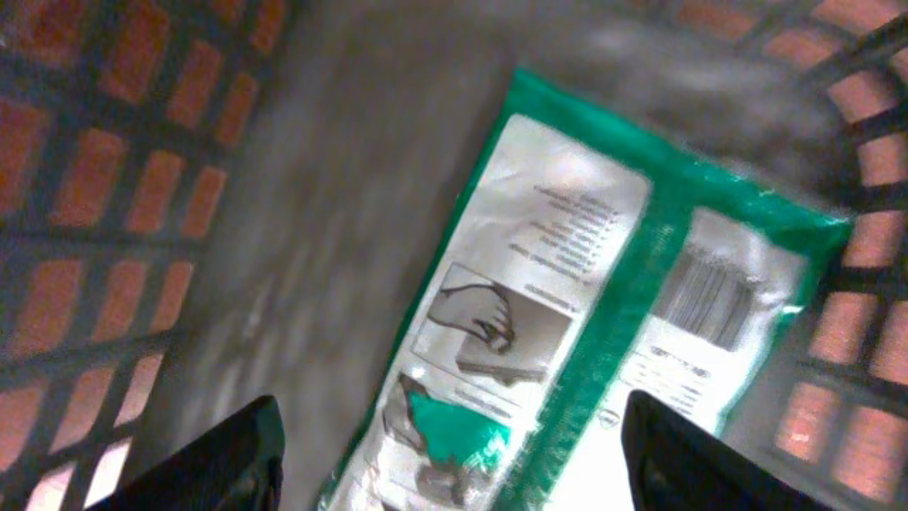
<question>Where is the green packet located with respect to the camera? Answer as x, y, z in m, with axes x forward, y right, z up.</question>
<answer>(0.175, 0.066, -0.003)</answer>
<question>Roughly where is the barcode relative to the camera, in m? Use x forward, y right, z up for the axes and give x, y, z.</question>
<answer>(0.175, 0.095, -0.018)</answer>
